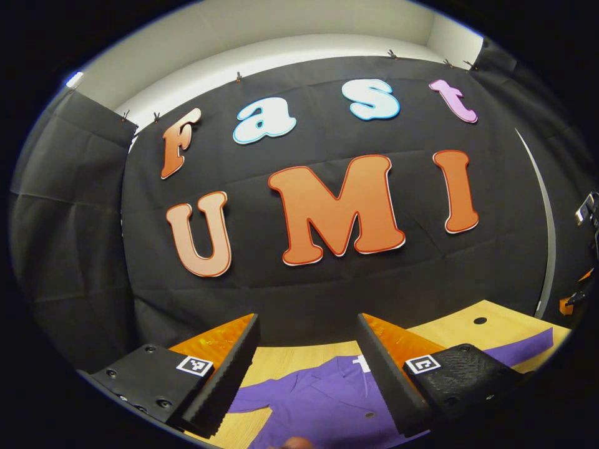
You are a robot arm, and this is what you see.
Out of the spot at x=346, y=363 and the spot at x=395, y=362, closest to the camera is the spot at x=395, y=362.
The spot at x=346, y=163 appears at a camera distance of 22.8 in.
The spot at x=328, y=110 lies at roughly 22.9 in from the camera.
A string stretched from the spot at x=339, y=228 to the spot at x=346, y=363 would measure 19.7 in.
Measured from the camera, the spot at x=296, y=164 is 23.9 in away.
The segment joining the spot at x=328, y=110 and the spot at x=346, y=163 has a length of 9.4 in.
